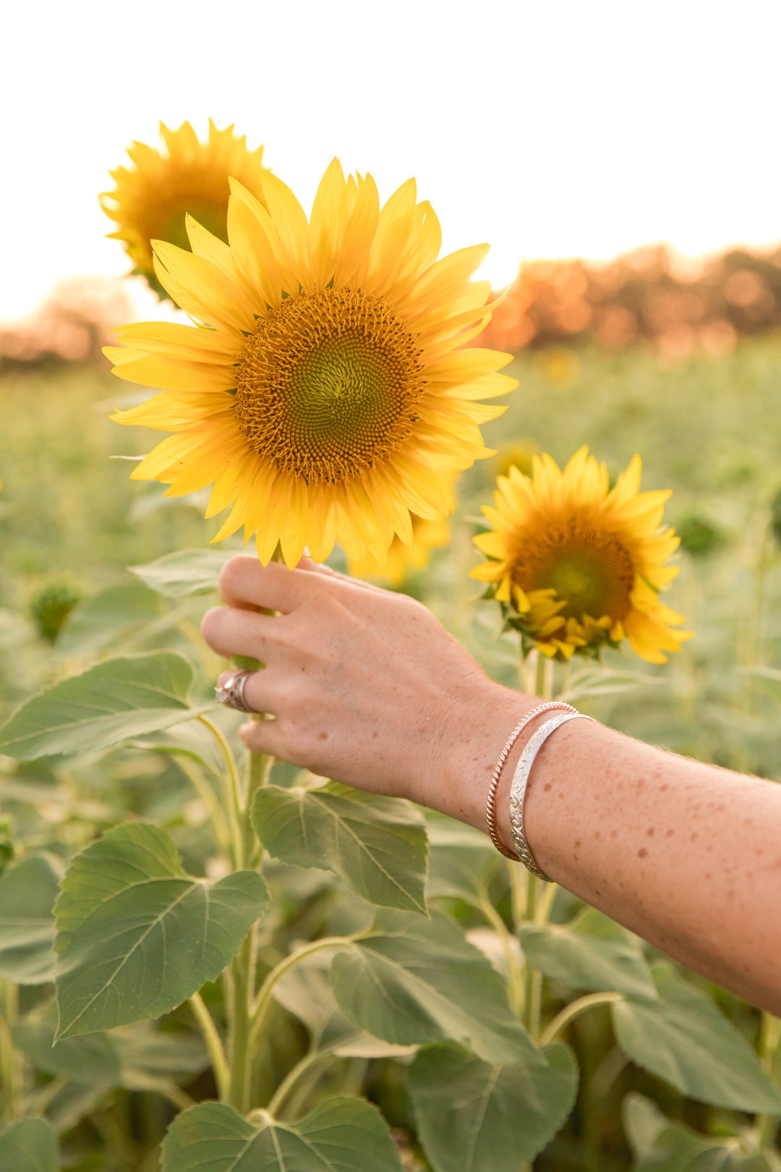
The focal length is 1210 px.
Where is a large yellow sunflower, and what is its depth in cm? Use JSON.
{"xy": [317, 367], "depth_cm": 45.8}
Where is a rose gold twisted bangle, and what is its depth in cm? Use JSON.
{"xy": [501, 765], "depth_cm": 45.4}
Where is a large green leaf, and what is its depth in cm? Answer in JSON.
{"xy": [142, 931], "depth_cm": 47.4}
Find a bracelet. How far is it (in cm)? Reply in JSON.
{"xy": [523, 784], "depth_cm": 44.6}
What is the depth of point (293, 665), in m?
0.479
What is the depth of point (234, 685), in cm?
49.0
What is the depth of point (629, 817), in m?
0.419
